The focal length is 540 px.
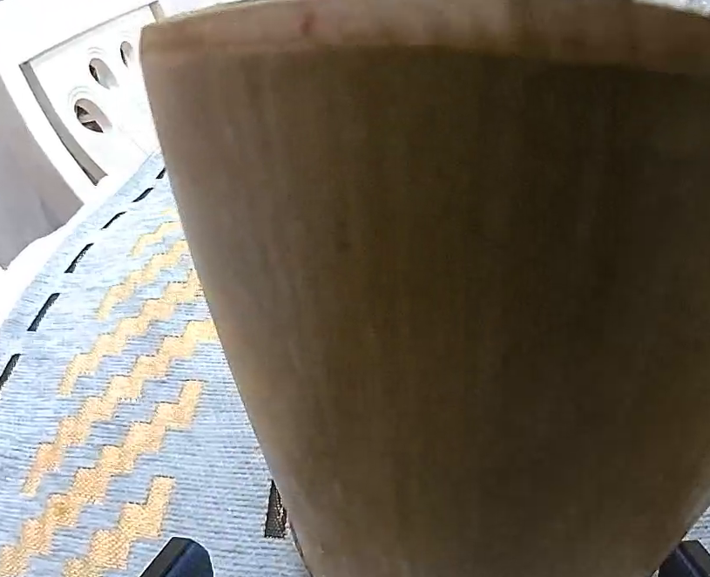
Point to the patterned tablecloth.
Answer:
(87, 413)

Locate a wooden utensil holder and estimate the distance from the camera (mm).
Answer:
(507, 325), 43 mm

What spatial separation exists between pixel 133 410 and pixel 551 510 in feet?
0.509

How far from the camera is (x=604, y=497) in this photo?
2.13 inches

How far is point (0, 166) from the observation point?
36.3cm

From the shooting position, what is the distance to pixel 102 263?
250 mm

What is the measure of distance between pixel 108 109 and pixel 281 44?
0.532m

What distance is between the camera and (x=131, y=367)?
0.189 m

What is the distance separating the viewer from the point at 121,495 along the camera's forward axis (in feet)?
0.474

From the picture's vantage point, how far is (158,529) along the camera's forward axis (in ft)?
0.442

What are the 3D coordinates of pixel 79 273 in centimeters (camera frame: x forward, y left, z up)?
(24.5, 14.0, 1.3)

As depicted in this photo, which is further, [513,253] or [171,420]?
[171,420]

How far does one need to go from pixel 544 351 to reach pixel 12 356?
233mm

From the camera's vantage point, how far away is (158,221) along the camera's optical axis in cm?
27.7

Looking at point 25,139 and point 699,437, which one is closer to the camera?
point 699,437

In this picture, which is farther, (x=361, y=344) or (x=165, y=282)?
(x=165, y=282)

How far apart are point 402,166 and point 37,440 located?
0.183 metres

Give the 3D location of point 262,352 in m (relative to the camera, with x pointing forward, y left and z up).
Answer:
(0.060, 0.011, -0.007)

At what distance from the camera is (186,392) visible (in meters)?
0.176
